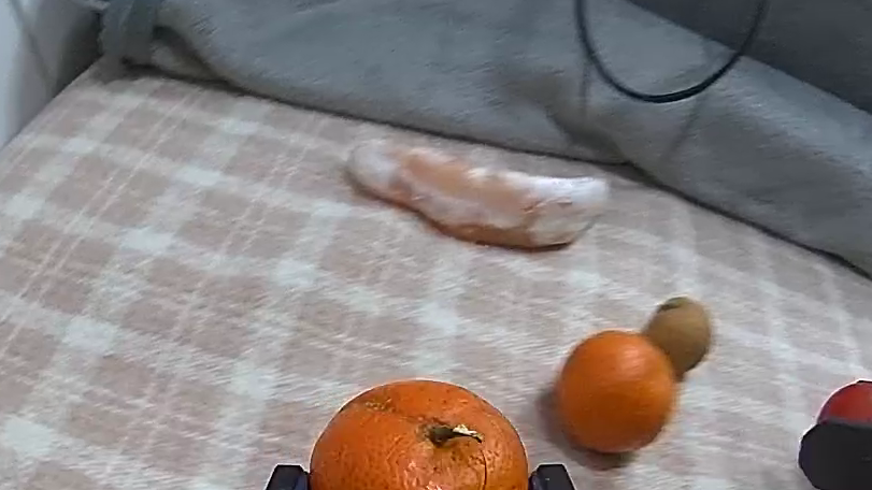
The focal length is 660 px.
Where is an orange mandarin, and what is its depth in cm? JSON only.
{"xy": [420, 484], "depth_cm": 10.4}
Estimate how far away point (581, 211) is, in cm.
24.5
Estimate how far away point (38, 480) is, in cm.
13.8
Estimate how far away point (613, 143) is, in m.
0.292
